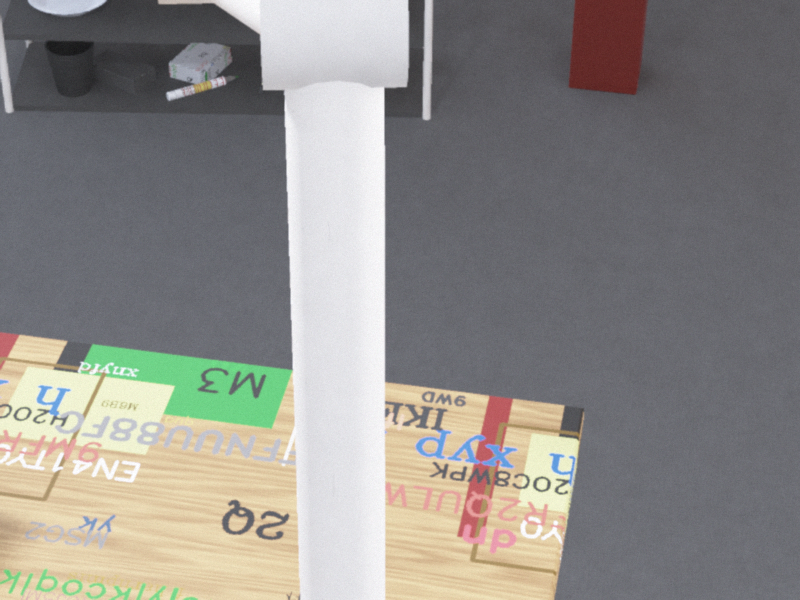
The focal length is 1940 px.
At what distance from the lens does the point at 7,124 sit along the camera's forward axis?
3308mm

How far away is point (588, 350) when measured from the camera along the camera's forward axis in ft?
9.346

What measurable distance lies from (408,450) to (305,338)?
0.590 metres

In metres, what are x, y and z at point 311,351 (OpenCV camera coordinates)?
(-0.038, 0.022, 0.835)

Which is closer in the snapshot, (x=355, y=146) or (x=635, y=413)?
(x=355, y=146)

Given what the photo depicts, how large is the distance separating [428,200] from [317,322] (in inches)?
91.61

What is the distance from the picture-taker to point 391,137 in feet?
10.788

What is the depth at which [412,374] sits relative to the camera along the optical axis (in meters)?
2.802

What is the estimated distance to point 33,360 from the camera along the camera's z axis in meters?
1.489

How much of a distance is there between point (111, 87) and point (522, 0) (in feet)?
2.652

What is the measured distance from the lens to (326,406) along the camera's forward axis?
846mm

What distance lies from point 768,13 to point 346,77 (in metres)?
2.989

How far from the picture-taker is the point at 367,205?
2.623 ft

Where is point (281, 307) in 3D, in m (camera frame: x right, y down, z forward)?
(-0.179, 0.011, 2.922)

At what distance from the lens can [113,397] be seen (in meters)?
1.456

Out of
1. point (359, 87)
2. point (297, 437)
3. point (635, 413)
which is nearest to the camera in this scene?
point (359, 87)

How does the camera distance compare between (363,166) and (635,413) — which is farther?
(635,413)

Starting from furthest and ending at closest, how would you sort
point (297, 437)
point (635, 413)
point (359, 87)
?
point (635, 413) → point (297, 437) → point (359, 87)

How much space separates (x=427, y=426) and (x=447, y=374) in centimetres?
137.0

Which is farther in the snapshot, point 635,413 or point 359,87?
point 635,413

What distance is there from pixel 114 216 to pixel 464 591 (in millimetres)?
1894

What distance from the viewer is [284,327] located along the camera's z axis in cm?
288.4

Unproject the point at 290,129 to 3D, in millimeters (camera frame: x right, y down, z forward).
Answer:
(-44, -69, 787)
